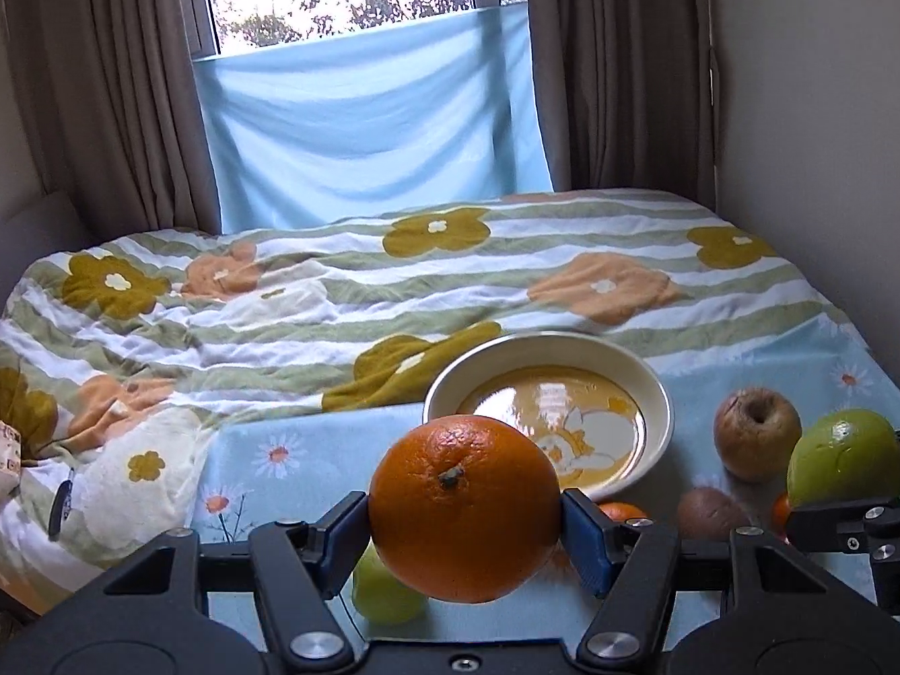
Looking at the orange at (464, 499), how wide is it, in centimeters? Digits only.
5.3
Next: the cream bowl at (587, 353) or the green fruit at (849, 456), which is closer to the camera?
green fruit
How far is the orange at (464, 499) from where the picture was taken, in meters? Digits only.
0.127
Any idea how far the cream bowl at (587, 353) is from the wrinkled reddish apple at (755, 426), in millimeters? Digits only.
176
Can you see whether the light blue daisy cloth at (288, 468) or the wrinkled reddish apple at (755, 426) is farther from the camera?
light blue daisy cloth
